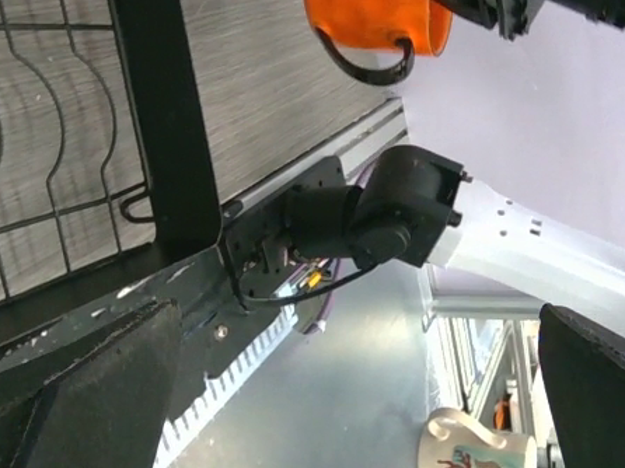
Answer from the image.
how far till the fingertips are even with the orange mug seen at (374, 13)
0.259m.
